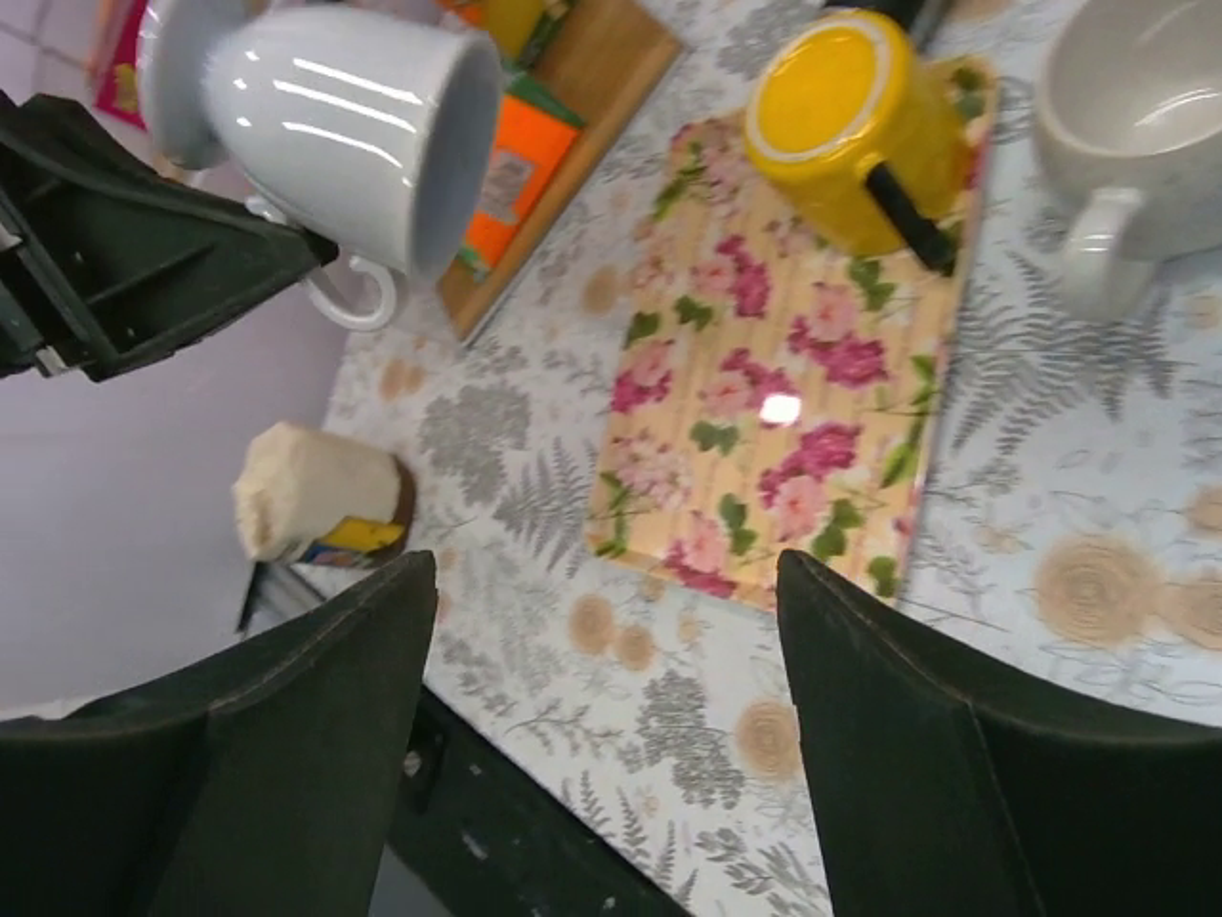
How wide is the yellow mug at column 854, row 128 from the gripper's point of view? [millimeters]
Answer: 111 mm
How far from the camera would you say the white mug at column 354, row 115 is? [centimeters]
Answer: 21.9 cm
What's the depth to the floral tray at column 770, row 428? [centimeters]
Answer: 42.4 cm
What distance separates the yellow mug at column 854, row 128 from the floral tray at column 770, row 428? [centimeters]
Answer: 16.2 cm
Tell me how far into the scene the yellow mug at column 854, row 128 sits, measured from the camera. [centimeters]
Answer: 32.3 cm
